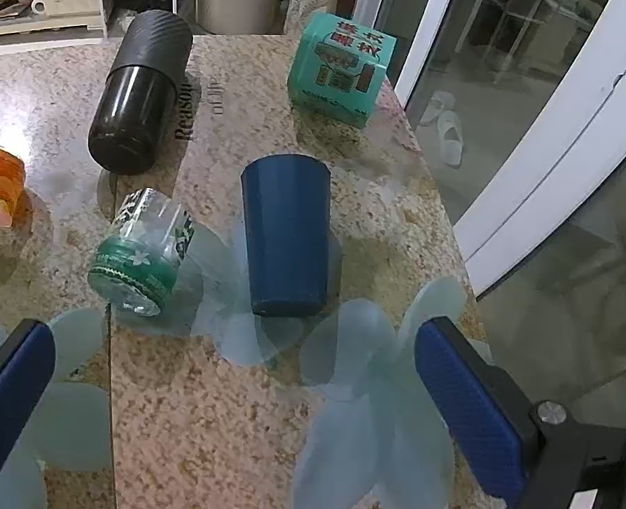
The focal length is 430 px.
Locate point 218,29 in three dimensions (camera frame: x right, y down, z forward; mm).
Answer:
(-365, -914, 1547)

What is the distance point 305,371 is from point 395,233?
0.161m

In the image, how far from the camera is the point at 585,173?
570mm

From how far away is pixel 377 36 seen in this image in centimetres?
40.0

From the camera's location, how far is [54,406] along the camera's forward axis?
0.271m

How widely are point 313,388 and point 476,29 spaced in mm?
1976

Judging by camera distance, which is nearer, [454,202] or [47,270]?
[47,270]

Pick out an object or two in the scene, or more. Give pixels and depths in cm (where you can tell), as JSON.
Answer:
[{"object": "black cylinder", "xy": [138, 92], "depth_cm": 34.1}, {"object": "teal box", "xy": [339, 66], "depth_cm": 38.9}, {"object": "speckled table", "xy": [235, 456], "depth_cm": 29.2}, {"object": "green glass jar", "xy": [144, 254]}]

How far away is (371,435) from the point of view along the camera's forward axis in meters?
0.320

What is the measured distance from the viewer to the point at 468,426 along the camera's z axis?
0.304 feet

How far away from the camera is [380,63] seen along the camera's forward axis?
380mm

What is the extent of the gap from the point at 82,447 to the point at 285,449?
15.1 centimetres

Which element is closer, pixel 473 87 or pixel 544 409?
pixel 544 409

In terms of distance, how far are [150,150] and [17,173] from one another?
4.86 inches

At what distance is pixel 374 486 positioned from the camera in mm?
302

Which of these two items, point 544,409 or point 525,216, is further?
point 525,216

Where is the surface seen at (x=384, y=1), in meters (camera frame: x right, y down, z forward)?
(0.309, -0.943, 1.429)

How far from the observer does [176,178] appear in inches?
15.22
